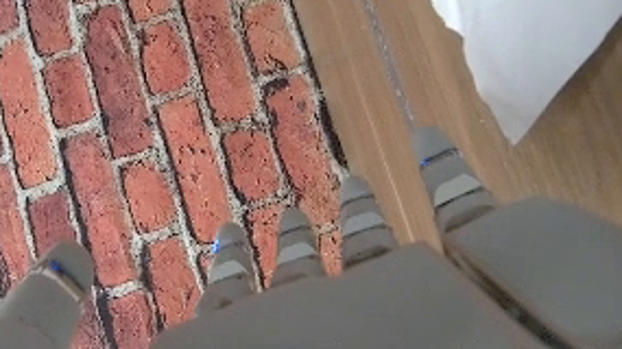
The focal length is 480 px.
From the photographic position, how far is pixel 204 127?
0.596 metres

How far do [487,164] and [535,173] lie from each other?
0.039 metres

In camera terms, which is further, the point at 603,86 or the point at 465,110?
the point at 465,110

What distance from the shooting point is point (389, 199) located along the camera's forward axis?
0.464m

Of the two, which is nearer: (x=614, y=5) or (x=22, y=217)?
(x=614, y=5)

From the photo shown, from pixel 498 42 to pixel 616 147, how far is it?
0.048 metres

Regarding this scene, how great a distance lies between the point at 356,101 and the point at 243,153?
18.5 cm

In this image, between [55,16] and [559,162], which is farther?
[55,16]

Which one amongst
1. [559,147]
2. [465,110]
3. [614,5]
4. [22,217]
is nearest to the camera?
[614,5]

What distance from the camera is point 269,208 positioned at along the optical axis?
0.598 m

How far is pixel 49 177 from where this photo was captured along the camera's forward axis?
0.579m

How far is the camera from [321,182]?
606 millimetres

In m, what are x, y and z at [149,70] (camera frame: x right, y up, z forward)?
(-0.209, 0.122, 0.594)

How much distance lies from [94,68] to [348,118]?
33.0 cm

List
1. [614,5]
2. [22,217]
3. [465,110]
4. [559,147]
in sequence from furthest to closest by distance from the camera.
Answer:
[22,217] > [465,110] > [559,147] > [614,5]

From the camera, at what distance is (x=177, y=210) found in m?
0.588

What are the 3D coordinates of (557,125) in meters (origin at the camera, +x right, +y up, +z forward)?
(0.087, 0.017, 0.198)

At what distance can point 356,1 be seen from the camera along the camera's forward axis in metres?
0.369

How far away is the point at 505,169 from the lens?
0.246m

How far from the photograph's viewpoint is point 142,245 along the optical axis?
1.912 feet

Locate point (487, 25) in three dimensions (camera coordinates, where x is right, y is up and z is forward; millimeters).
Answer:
(62, 50, 192)

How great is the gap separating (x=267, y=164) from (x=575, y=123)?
1.436 ft

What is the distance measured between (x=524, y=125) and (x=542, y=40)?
29mm
